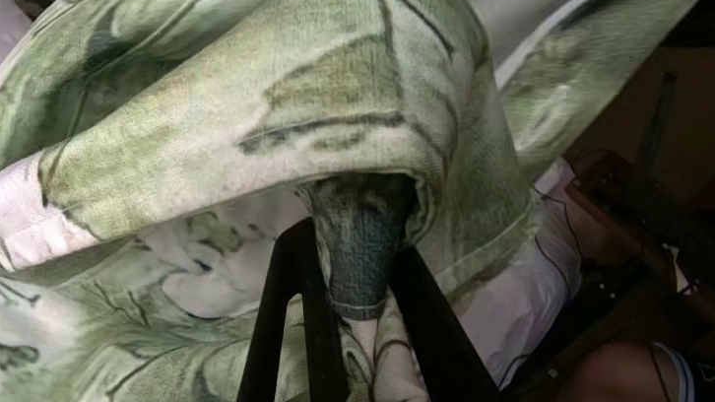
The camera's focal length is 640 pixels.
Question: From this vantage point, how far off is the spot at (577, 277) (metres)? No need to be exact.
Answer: 1.35 m.

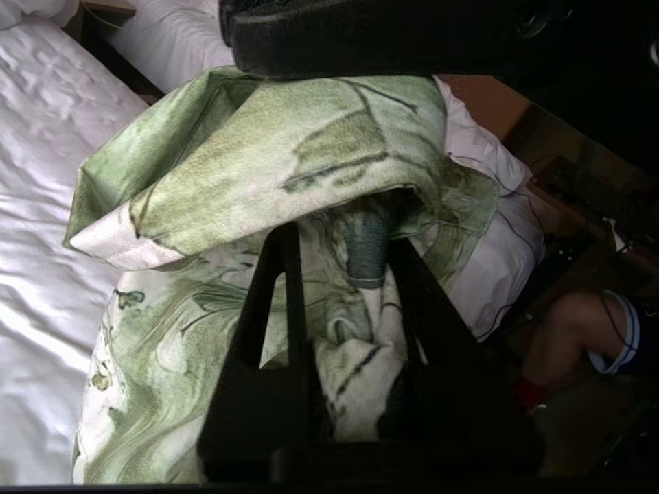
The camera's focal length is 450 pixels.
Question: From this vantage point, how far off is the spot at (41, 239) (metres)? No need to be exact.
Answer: 0.49 m.

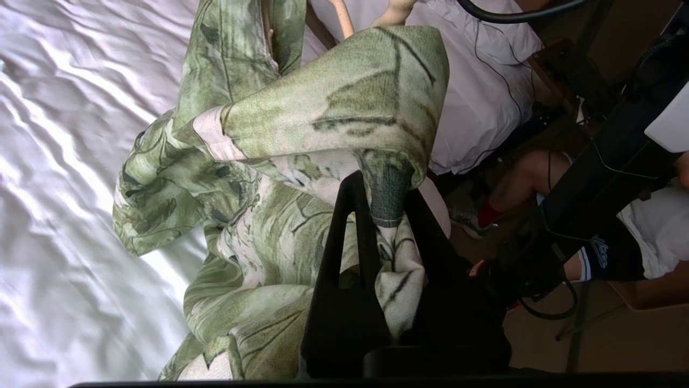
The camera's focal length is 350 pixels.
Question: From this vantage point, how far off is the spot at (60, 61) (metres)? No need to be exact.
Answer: 0.46 m.

